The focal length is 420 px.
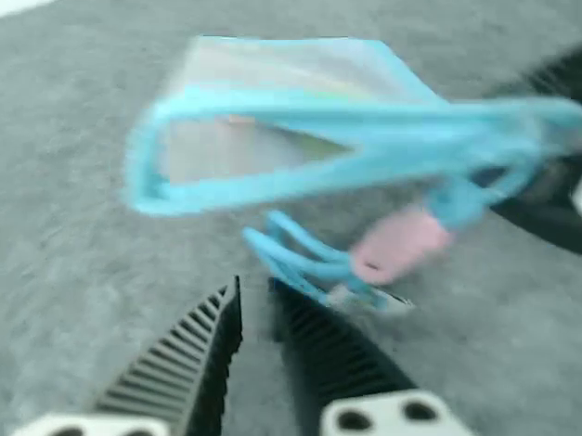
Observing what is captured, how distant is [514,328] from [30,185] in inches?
10.44

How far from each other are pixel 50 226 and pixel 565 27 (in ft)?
1.10

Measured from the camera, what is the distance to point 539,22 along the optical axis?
274 mm

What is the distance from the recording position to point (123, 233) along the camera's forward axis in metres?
0.22

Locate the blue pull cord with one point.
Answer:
(302, 259)

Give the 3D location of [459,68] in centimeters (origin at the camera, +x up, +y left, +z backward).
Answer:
(9.3, -10.4, -26.1)

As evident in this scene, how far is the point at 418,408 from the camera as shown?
0.08 meters

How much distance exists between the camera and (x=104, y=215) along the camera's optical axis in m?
0.23

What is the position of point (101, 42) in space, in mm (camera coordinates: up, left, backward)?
(128, 138, -306)

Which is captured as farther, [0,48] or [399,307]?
[0,48]

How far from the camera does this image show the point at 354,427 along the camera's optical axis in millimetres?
75

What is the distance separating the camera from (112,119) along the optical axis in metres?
0.27

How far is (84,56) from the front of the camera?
11.80 inches

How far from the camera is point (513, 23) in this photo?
27.6cm

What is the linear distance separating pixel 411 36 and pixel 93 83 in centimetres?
21.5

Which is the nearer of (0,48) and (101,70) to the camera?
(101,70)

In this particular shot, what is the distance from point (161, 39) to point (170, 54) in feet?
0.06

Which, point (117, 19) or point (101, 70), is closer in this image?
point (101, 70)
